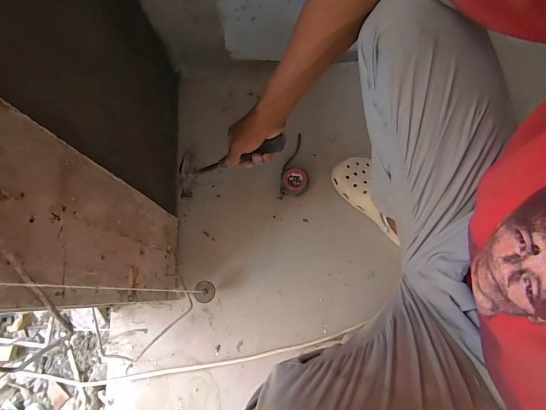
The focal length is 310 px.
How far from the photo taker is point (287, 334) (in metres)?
0.621

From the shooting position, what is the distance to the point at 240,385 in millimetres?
596

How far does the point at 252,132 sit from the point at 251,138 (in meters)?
0.012

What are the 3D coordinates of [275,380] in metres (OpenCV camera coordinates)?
(0.003, 0.152, 0.266)

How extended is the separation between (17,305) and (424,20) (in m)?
0.445

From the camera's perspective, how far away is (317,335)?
0.614 m

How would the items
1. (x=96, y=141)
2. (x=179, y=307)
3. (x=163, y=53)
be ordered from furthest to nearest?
(x=163, y=53)
(x=179, y=307)
(x=96, y=141)

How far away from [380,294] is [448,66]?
0.446m

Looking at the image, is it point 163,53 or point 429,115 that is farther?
point 163,53

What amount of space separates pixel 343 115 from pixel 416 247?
16.39 inches

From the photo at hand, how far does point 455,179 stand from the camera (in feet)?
1.266

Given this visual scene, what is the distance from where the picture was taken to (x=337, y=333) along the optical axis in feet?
1.997

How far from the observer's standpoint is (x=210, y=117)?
777 millimetres

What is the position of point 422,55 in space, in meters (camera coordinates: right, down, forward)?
(0.153, -0.152, 0.314)

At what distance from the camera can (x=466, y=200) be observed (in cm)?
39.5

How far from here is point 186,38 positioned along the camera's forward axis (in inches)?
27.00

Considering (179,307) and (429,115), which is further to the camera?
(179,307)

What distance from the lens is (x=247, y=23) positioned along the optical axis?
665mm

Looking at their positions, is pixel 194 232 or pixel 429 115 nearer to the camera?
pixel 429 115

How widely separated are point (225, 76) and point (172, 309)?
0.571 meters

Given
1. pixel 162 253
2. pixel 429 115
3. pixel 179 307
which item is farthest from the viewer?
pixel 179 307

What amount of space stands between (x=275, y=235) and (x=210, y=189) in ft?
0.600

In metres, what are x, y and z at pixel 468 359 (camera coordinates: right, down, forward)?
(0.223, 0.176, 0.351)
